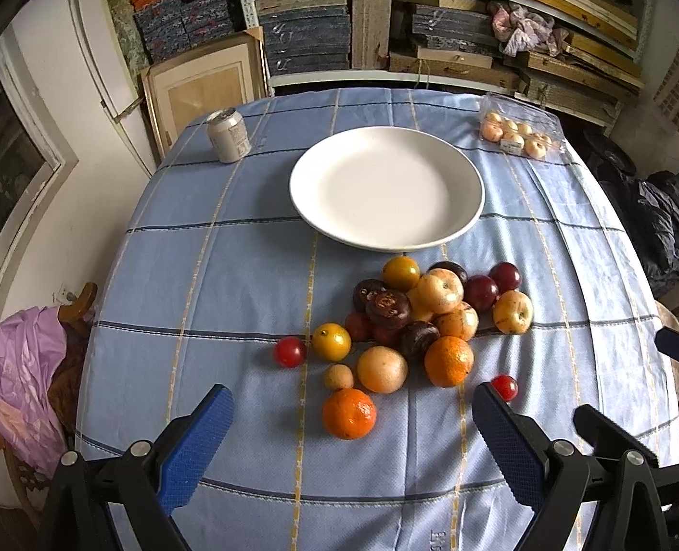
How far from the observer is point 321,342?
26.3cm

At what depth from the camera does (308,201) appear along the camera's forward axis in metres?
0.371

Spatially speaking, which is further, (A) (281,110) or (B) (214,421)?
(A) (281,110)

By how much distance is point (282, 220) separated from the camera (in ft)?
1.269

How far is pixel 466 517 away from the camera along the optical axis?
0.186 m

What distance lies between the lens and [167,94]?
106.8 cm

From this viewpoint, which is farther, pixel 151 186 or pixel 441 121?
pixel 441 121

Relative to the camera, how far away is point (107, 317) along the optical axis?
32.4 cm

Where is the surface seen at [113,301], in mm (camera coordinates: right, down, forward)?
(-329, 29, 335)

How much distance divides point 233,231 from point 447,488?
39.7 cm

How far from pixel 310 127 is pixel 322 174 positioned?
0.174m

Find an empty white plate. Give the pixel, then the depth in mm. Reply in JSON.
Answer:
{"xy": [387, 187], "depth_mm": 397}

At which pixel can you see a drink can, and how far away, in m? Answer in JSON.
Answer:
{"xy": [228, 136], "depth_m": 0.426}

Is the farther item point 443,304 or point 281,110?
point 281,110

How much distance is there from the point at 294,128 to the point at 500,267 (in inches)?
17.36

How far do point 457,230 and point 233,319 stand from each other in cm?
27.2

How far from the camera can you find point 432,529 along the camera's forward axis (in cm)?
18.5

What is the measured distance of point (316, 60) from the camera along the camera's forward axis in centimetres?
111.3

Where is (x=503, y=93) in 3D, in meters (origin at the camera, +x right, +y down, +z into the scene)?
(0.769, -0.906, 1.072)
